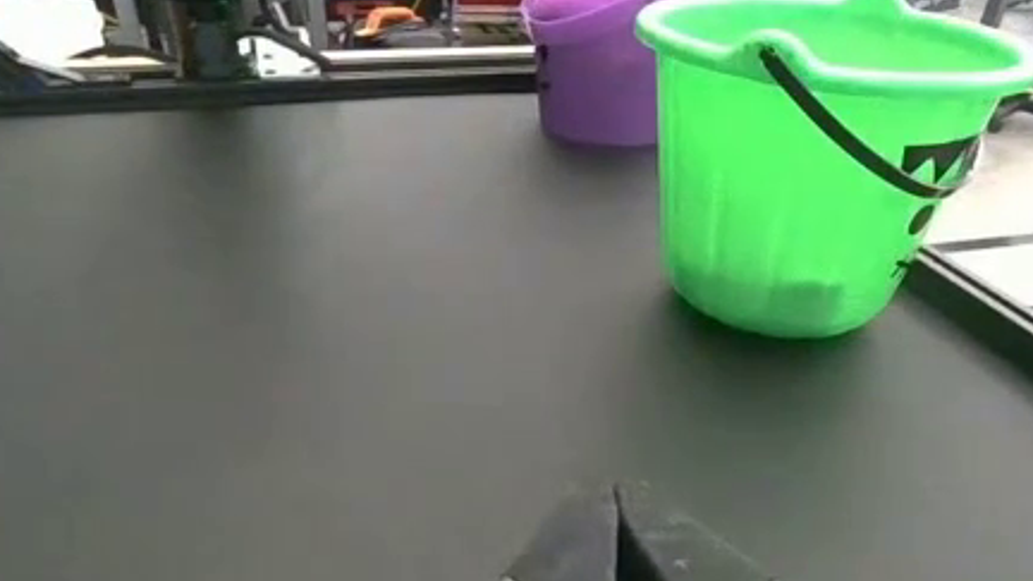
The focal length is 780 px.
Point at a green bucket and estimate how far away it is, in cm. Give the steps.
Pixel: (823, 156)
Endpoints: (659, 173), (981, 151)
Size in pixels = sqrt((981 - 659)^2 + (173 - 151)^2) = 323 px
Actual size: about 13.3 cm
Depth = focal length * actual size / size in pixels = 780 * 13.3 / 323 = 32.1 cm
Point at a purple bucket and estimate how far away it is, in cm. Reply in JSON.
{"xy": [603, 49], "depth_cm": 55.3}
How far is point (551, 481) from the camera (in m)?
0.29
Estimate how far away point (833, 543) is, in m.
0.27
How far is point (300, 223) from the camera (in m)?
0.46
